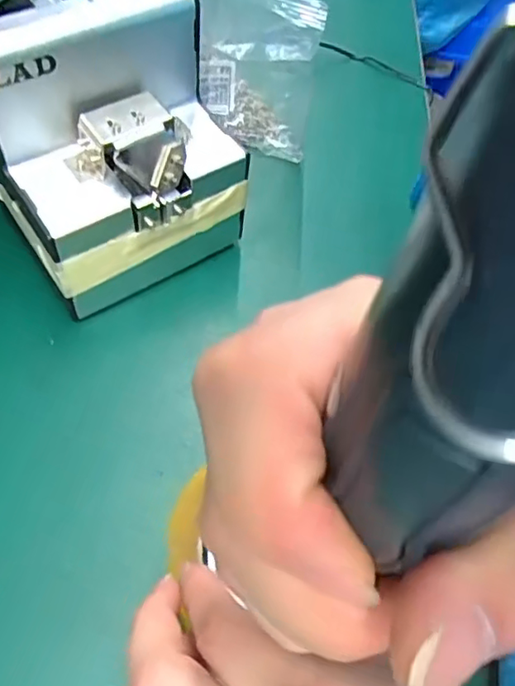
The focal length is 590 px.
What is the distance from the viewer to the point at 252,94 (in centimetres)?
48.0

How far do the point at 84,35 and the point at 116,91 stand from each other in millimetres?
46

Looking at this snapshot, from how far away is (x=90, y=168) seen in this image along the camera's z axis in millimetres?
324

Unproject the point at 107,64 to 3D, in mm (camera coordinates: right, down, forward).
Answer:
(-84, -156, 327)

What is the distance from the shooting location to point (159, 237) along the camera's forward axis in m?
0.347

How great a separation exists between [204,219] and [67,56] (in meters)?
0.114

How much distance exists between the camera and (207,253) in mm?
396

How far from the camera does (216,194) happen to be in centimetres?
35.1

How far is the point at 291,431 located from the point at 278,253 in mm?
351

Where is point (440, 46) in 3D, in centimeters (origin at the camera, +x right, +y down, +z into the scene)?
(36.1, -58.9, 117.6)

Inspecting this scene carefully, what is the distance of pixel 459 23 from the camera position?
1131mm

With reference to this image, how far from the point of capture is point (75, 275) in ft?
1.084

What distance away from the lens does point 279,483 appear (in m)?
0.091

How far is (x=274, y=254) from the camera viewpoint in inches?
17.01

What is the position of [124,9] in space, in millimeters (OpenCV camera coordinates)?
(-68, -171, 301)

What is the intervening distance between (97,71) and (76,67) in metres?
0.014

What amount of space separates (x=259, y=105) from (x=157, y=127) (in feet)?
0.627
